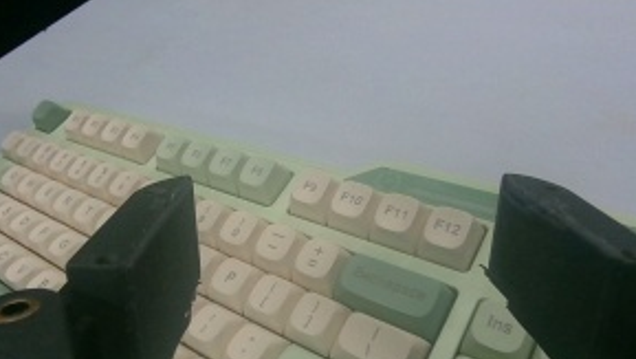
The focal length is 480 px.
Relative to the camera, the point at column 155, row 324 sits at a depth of 77 millimeters.
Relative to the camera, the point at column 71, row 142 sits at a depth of 282 millimeters.
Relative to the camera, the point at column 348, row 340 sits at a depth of 147 millimeters.
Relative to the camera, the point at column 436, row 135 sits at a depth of 254 millimeters.
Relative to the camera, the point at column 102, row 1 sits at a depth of 548 millimeters.
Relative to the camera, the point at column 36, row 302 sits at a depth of 67 millimeters.
